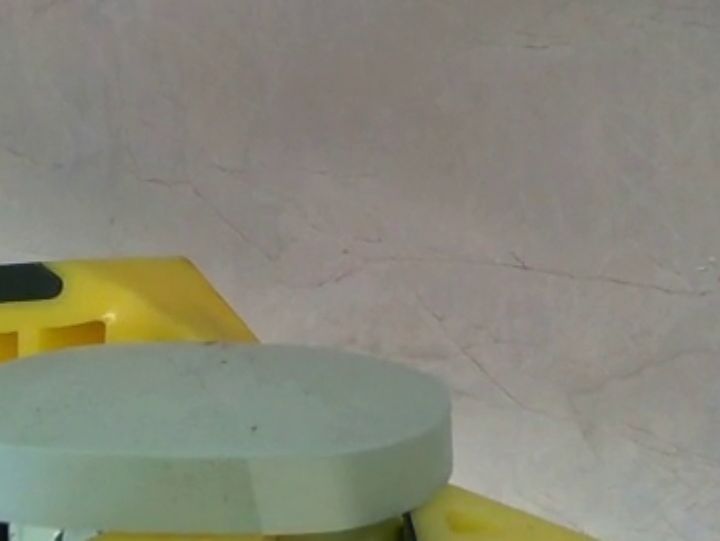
the surface at (336, 150) z-depth: 328mm
lens-to-surface at (38, 72) distance: 422mm
the surface at (607, 234) distance to camera: 275mm
the surface at (86, 342) vs the surface at (615, 138) closest: the surface at (86, 342)
the surface at (615, 138) / the surface at (607, 234) distance: 33mm
the surface at (126, 144) vs the surface at (585, 302) farther: the surface at (126, 144)
